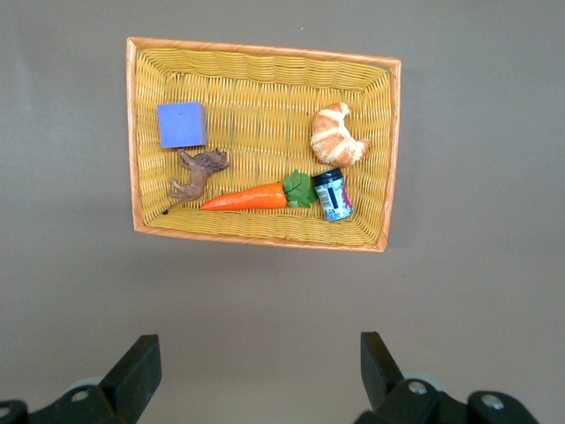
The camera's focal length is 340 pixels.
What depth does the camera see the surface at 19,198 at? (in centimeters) 57.1 centimeters.
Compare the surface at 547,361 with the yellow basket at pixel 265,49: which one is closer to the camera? The yellow basket at pixel 265,49.
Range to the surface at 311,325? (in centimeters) 60.2 centimeters.
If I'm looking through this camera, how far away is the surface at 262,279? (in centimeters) 59.0 centimeters.
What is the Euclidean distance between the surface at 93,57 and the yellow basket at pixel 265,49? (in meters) 0.288 meters.
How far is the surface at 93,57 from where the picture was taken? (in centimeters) 53.9 centimeters.
